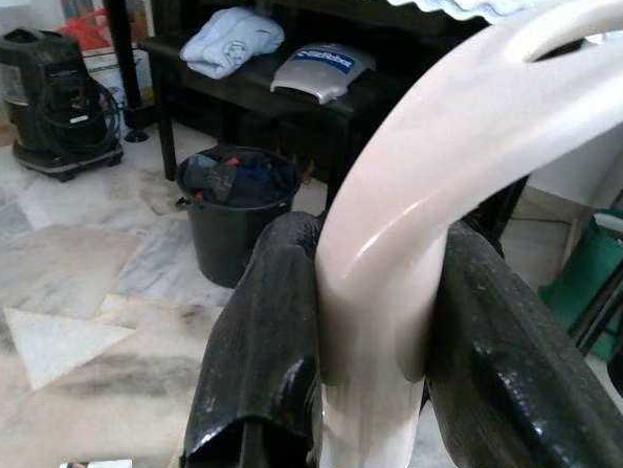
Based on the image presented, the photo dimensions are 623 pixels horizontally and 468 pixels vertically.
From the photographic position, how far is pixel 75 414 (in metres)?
0.809

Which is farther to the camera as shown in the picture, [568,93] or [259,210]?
[259,210]

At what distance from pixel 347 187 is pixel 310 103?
2.864 ft

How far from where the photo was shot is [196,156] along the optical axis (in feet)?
3.354

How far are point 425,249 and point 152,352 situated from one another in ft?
3.161

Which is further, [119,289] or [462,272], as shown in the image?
[119,289]

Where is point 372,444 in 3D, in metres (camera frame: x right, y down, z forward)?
(0.013, 0.044, 0.090)

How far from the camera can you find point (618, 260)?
0.919 m

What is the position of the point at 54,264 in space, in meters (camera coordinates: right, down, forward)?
(-0.659, 0.077, 1.081)

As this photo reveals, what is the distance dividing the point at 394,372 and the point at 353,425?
2.0cm

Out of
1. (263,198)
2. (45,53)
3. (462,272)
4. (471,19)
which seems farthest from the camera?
(45,53)

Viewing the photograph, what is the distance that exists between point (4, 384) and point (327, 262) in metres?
1.029

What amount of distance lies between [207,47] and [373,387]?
3.457 feet

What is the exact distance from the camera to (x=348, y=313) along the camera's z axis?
0.066 metres

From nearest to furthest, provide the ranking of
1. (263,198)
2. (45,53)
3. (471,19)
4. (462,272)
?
(462,272)
(471,19)
(263,198)
(45,53)

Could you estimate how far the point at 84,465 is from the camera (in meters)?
0.730

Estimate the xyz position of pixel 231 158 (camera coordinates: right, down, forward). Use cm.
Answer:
(-18.7, -18.3, 100.7)

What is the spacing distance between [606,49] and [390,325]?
56 millimetres

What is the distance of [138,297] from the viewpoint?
1.023 meters

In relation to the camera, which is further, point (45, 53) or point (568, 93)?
point (45, 53)

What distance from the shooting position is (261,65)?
1.018 metres

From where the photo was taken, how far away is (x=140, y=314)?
987 millimetres

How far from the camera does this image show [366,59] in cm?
98.3
